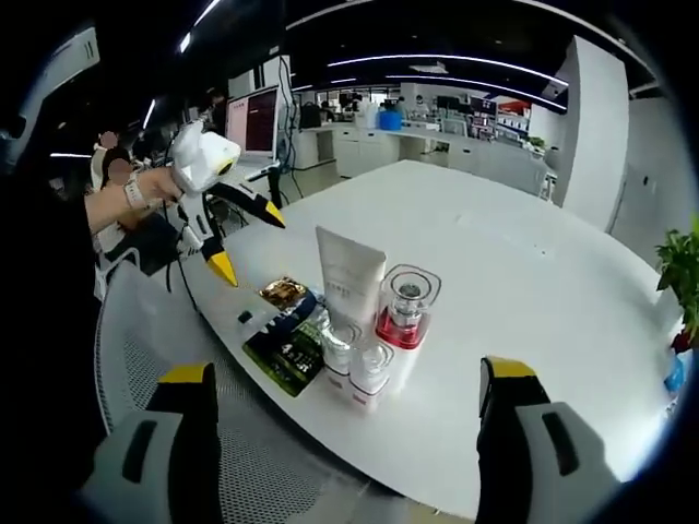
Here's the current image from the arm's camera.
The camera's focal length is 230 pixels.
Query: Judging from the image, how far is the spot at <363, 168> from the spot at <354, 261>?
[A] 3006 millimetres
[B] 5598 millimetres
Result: [A]
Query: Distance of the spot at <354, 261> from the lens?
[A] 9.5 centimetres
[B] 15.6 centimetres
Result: [B]
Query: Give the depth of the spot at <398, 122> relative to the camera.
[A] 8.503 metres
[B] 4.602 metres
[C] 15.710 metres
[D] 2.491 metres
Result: [D]
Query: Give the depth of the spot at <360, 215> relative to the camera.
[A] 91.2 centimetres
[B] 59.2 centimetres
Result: [B]
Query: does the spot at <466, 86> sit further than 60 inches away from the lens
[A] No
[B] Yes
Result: [B]
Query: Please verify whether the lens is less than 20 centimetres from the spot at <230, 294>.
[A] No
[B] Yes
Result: [A]
